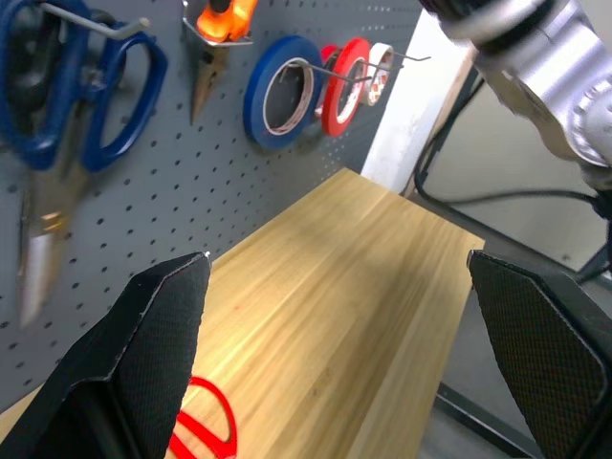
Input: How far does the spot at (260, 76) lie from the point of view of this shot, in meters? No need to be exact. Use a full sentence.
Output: The camera is separated from the spot at (260, 76) by 0.33 meters.
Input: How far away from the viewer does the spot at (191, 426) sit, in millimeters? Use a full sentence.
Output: The camera sees the spot at (191, 426) at a depth of 299 millimeters.
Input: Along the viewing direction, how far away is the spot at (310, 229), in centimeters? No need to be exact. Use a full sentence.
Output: From the lens, the spot at (310, 229) is about 53 centimeters away.
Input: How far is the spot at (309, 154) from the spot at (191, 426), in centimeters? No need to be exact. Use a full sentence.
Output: A straight line from the spot at (309, 154) to the spot at (191, 426) would be 39 centimeters long.
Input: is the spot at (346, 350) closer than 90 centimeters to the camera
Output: yep
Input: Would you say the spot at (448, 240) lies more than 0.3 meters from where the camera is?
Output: yep
